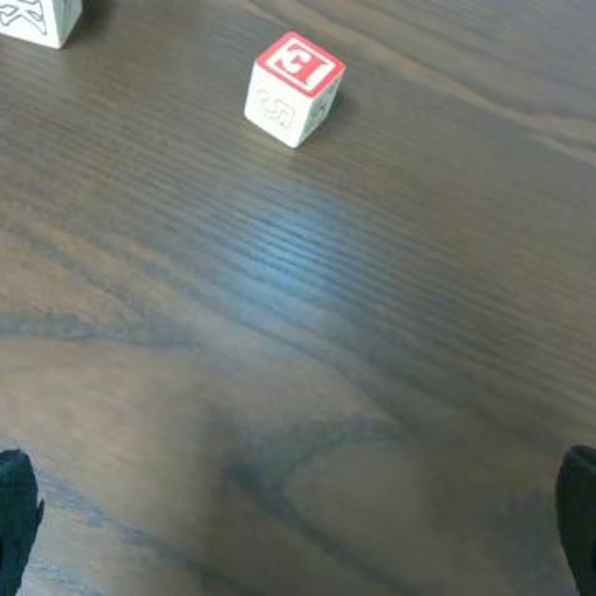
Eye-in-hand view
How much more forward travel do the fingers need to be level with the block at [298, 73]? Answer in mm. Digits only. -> 167
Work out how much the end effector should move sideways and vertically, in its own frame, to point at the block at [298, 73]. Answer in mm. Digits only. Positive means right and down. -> [3, -63]
